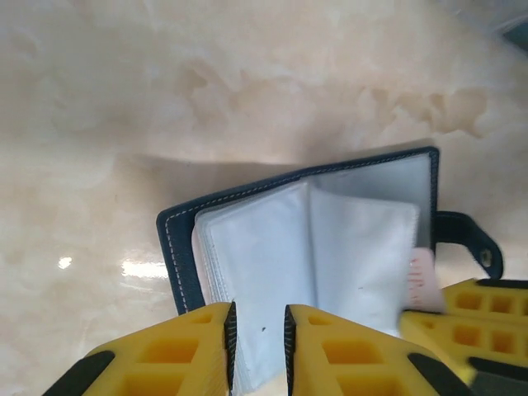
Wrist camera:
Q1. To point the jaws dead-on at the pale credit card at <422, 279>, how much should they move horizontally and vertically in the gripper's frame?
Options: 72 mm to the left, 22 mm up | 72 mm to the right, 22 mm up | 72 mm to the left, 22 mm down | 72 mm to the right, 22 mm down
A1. 72 mm to the right, 22 mm down

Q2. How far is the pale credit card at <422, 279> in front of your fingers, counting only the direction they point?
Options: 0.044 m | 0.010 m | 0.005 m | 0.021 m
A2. 0.044 m

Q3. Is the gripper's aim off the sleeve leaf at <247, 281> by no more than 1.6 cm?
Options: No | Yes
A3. No

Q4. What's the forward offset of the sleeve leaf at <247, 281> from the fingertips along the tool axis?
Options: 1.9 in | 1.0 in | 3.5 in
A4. 1.9 in

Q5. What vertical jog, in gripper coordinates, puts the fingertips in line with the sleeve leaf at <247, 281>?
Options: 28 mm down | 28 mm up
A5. 28 mm down

